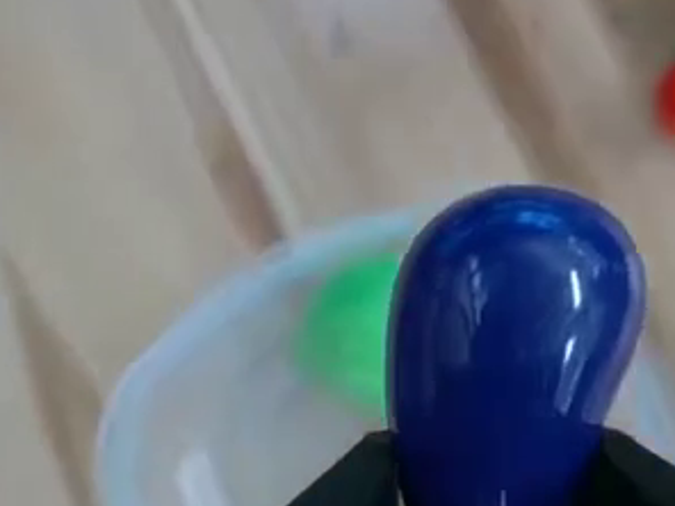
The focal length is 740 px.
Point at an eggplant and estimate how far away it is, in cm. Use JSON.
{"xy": [511, 370], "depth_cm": 8.7}
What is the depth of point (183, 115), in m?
0.271
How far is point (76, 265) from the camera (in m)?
0.278
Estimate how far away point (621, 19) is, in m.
0.252
